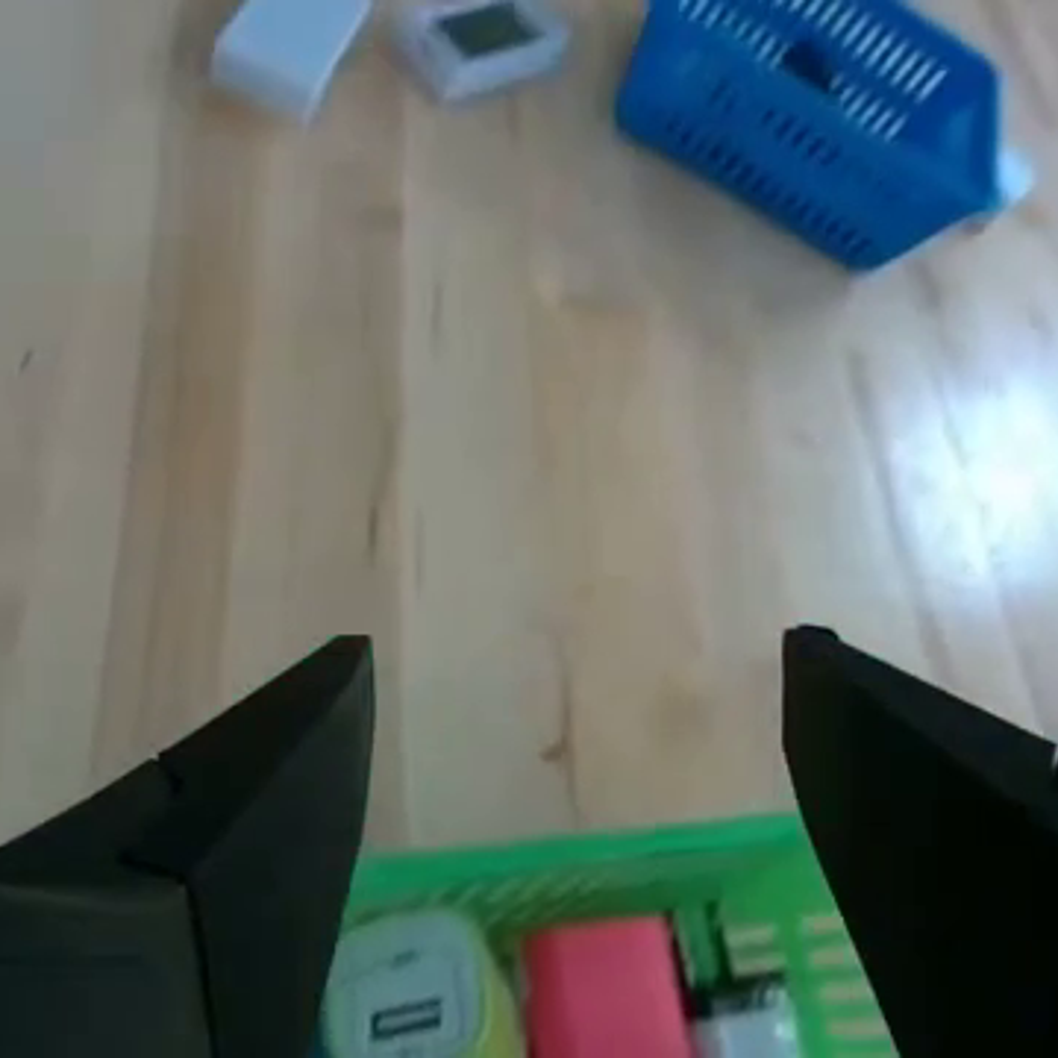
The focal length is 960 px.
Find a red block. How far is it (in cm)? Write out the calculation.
Pixel: (603, 965)
Edges: (531, 994), (678, 986)
Span in pixels = sqrt((678 - 531)^2 + (994 - 986)^2) = 147 px
Actual span ≈ 3.1 cm
Depth = focal length * actual span / span in pixels = 960 * 3.1 / 147 = 20.2 cm
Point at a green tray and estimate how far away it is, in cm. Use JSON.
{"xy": [727, 871], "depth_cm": 20.8}
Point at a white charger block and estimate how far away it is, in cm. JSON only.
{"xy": [283, 45], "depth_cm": 30.7}
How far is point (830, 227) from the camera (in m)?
0.38
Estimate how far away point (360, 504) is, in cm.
26.0
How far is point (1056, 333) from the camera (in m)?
0.44
